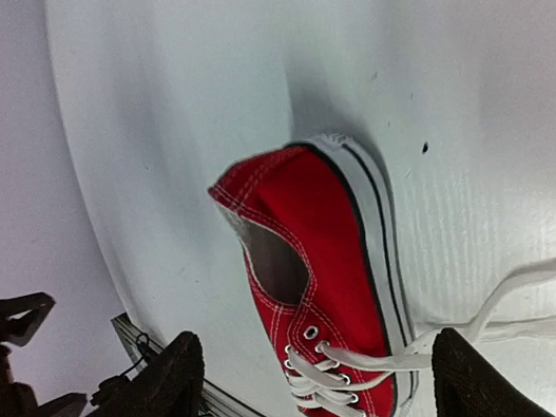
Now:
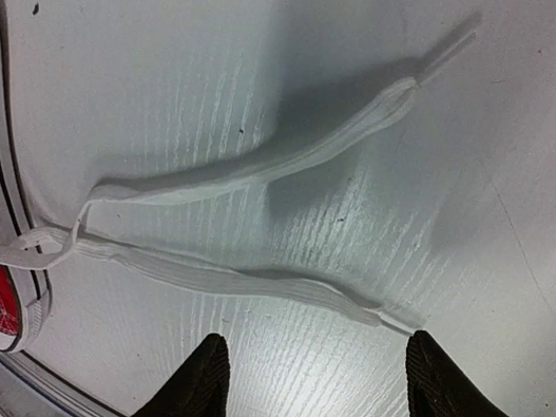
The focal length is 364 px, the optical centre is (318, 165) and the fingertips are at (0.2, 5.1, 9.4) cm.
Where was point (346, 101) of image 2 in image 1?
out of view
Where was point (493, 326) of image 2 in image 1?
out of view
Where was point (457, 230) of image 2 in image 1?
out of view
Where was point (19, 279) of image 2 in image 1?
[402, 382]
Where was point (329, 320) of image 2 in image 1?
out of view
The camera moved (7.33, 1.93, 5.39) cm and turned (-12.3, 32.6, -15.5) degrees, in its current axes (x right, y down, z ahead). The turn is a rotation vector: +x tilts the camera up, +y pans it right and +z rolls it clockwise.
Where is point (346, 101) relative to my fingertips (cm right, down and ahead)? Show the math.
Match in image 1: out of view, so can't triangulate
Estimated depth ≈ 10.1 cm
Right of the camera = (x − centre x) × depth ÷ focal length = (346 − 318) × 10.1 ÷ 364 = 0.8 cm
Down from the camera = (y − centre y) × depth ÷ focal length = (101 − 165) × 10.1 ÷ 364 = -1.8 cm
From the fingertips = (right, down, depth) − fingertips = (0.8, -1.8, 10.1) − (0.2, 5.1, 9.4) = (0.6, -6.9, 0.7) cm
Between the fingers? no
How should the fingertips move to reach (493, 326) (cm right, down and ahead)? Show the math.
Match in image 1: out of view, so can't triangulate
Estimated depth ≈ 12.4 cm
Right of the camera ≈ 7.0 cm
Down from the camera ≈ 6.4 cm
From the fingertips = (right, down, depth) − fingertips = (7.0, 6.4, 12.4) − (0.2, 5.1, 9.4) = (6.8, 1.3, 3.0) cm
Between the fingers? no
